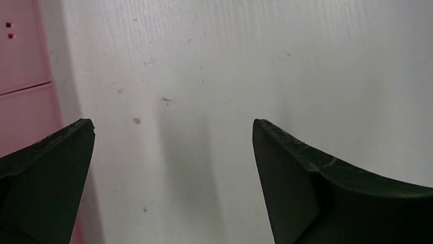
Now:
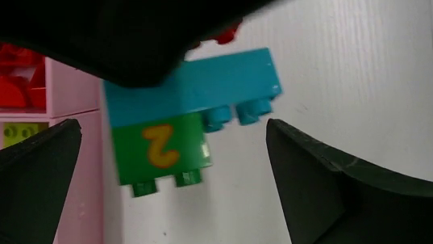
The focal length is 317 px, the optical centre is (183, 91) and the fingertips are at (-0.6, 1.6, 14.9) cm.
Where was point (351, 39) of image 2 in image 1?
out of view
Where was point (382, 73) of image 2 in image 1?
[374, 4]
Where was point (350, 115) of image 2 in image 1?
[338, 57]
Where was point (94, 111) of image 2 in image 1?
[42, 85]
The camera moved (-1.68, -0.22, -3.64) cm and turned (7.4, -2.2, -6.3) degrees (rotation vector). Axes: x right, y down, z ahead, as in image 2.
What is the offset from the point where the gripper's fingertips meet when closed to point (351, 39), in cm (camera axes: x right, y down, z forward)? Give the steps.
Match in image 1: out of view, so can't triangulate
Estimated depth ≈ 23.9 cm
Right of the camera = (x - centre x) · depth / focal length = (351 - 183) · 23.9 / 317 = 12.7 cm
Down from the camera = (y - centre y) · depth / focal length = (39 - 91) · 23.9 / 317 = -3.9 cm
From the fingertips = (right, down, depth) - fingertips = (12.7, -3.9, 23.9) - (-0.6, 1.6, 14.9) = (13.3, -5.5, 9.0) cm
Would the fingertips close on that exact spot? no
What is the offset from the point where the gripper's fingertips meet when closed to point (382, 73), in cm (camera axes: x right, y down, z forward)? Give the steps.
Match in image 1: (374, 4)
Lens distortion: small, but the parallax is too slight for a reliable depth
Estimated depth ≈ 23.6 cm
Right of the camera ≈ 15.1 cm
Down from the camera ≈ -1.3 cm
From the fingertips = (right, down, depth) - fingertips = (15.1, -1.3, 23.6) - (-0.6, 1.6, 14.9) = (15.7, -2.9, 8.7) cm
Would the fingertips close on that exact spot? no
